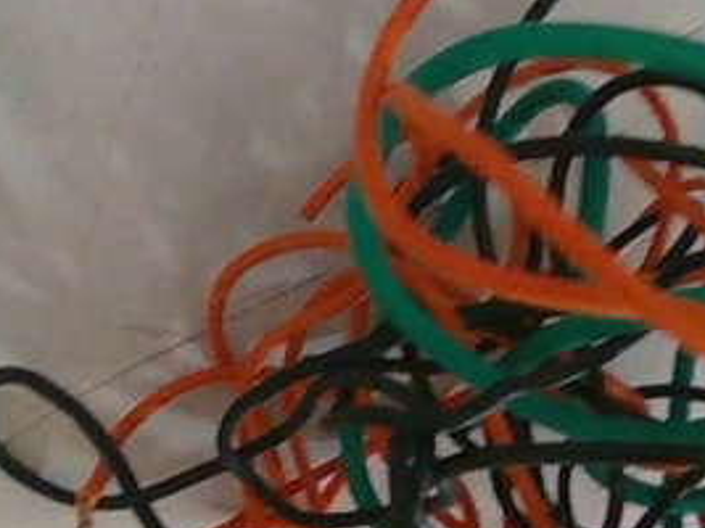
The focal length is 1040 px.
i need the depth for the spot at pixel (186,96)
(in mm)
114 millimeters
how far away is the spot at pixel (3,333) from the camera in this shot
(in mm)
110 millimeters
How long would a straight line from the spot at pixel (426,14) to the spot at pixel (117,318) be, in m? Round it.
0.05 meters
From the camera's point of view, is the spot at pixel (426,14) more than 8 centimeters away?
yes
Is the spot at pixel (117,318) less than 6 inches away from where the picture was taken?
yes
